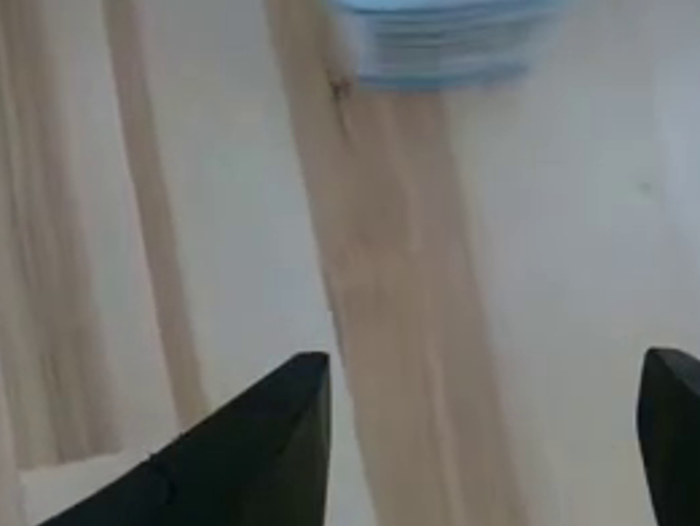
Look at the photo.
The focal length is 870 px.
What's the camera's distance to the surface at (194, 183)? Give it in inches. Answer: 9.0 inches.
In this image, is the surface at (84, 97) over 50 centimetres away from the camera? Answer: No.
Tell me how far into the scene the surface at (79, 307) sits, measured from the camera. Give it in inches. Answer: 9.0 inches.
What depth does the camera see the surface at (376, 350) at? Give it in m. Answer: 0.218 metres.
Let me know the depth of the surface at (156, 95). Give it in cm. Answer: 23.2 centimetres.
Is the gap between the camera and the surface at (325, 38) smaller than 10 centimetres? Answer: No.
